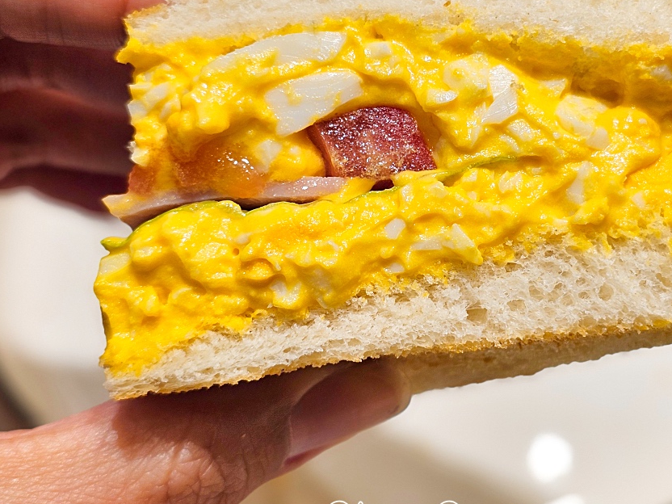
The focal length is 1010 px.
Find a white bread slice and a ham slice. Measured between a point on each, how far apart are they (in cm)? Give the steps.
White bread slice: at (577, 18), depth: about 15.9 cm
Ham slice: at (265, 195), depth: about 16.1 cm
Offset in the image plane: about 5.7 cm
Depth offset = 16.1 - 15.9 = 0.2 cm
Total distance = sqrt(offset in the image plane^2 + depth offset^2) = sqrt(5.7^2 + 0.2^2) = 5.7 cm
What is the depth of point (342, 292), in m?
0.15
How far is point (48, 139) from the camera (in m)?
0.24
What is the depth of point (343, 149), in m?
0.16
